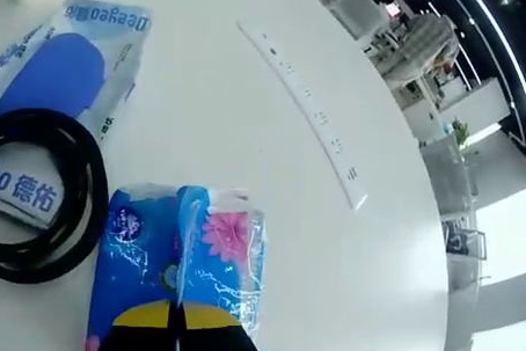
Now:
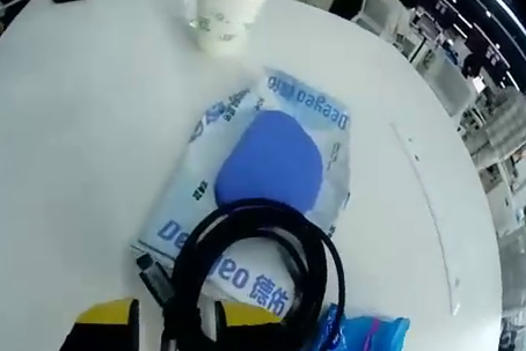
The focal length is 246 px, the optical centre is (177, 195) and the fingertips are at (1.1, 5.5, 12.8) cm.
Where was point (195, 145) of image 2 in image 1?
out of view
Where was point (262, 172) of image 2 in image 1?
[39, 89]
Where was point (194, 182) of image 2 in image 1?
out of view
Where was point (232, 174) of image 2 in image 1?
[9, 99]
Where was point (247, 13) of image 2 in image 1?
out of view
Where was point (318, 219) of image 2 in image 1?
[92, 116]
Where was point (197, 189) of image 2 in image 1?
out of view
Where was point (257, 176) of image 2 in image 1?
[34, 94]
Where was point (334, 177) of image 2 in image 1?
[119, 75]
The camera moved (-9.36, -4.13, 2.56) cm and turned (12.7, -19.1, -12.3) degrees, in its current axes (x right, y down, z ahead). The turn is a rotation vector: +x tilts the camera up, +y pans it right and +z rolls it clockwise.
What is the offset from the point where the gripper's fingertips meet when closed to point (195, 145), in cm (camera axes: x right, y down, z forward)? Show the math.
In image 1: out of view, so can't triangulate
Depth: about 16.9 cm
Right of the camera = (x - centre x) * depth / focal length = (195 - 177) * 16.9 / 246 = 1.2 cm
Down from the camera = (y - centre y) * depth / focal length = (145 - 195) * 16.9 / 246 = -3.4 cm
Offset = (right, down, depth) - fingertips = (1.2, -3.4, 16.9) - (1.1, 5.5, 12.8) = (0.1, -8.9, 4.1) cm
Between the fingers? no
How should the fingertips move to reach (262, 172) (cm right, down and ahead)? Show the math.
In image 1: (39, 89)
Lens distortion: too large to triangulate
Depth: about 16.3 cm
Right of the camera: about 5.9 cm
Down from the camera: about -1.6 cm
Offset = (right, down, depth) - fingertips = (5.9, -1.6, 16.3) - (1.1, 5.5, 12.8) = (4.8, -7.1, 3.5) cm
Between the fingers? no
